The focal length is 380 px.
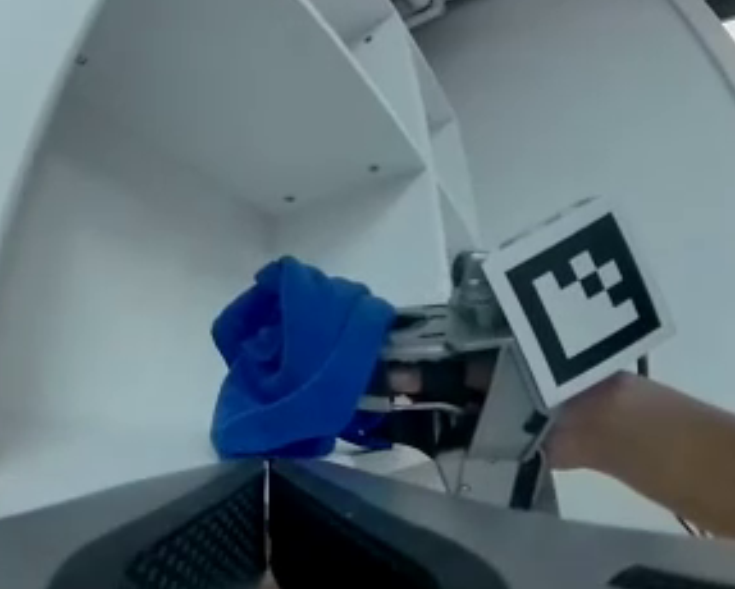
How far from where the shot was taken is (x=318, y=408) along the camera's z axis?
0.563 ft

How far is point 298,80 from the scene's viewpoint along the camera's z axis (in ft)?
1.042

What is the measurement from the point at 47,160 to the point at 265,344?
0.286 metres

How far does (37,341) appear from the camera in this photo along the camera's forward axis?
0.244 metres

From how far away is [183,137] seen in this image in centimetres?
36.7

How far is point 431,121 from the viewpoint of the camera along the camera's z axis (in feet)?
2.656

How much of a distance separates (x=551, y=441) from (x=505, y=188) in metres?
1.033

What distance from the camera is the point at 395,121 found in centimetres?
38.5

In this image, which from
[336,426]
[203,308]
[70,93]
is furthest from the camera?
[203,308]

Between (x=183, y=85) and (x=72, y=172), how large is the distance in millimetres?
137

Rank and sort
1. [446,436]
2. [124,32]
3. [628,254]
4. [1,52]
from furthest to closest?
[124,32], [446,436], [628,254], [1,52]

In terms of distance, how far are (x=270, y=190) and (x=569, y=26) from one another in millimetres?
1272

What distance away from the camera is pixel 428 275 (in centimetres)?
43.8

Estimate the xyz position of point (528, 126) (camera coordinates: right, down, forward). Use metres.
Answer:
(0.504, -0.493, 1.117)

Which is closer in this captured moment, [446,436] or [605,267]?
[605,267]

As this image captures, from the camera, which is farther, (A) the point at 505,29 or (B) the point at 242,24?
(A) the point at 505,29

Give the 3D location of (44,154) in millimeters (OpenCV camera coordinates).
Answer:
(-286, -128, 257)

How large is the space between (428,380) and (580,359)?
64mm

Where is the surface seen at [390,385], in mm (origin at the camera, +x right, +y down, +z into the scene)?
(11, 42, 182)

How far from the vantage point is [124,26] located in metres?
0.227

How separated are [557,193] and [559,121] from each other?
0.769 feet

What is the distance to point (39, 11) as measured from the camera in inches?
2.39

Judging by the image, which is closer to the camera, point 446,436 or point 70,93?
point 446,436
